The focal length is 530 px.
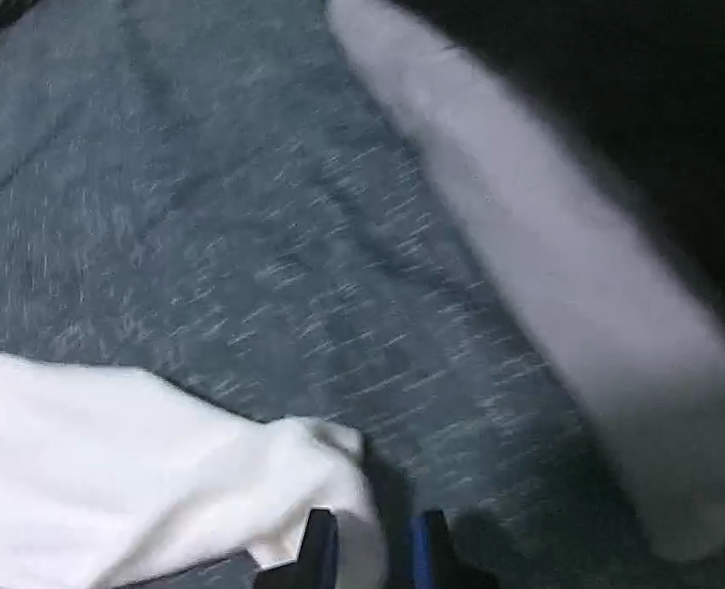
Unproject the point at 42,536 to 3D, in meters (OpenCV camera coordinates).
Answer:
(-0.122, 0.084, 0.154)

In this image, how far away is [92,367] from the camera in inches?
7.61

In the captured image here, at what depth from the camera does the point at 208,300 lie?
0.664 feet

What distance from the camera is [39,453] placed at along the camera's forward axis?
0.568 feet

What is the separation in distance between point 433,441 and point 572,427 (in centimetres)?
4.3

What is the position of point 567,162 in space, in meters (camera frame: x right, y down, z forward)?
(0.045, -0.031, 0.109)

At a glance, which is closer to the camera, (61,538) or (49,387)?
(61,538)

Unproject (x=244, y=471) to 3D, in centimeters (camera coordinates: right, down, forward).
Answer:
(-3.5, 5.1, 14.7)

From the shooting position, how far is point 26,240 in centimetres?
26.2

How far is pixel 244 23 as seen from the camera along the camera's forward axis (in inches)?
13.88

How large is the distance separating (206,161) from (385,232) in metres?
0.113

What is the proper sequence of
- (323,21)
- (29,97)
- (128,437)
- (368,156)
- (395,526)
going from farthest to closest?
(29,97), (323,21), (368,156), (128,437), (395,526)

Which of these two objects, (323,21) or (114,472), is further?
(323,21)

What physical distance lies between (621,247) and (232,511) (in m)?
0.125

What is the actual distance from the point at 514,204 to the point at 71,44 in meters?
0.524

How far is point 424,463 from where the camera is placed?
148 mm

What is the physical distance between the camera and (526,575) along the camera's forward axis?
0.403 ft

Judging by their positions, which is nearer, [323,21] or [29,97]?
[323,21]

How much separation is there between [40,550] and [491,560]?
161 millimetres

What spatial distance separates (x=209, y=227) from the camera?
0.228 m

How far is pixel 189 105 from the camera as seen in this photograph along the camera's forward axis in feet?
0.975

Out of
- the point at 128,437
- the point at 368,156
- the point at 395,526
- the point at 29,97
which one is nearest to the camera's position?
the point at 395,526

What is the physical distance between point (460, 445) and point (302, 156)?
0.157 m
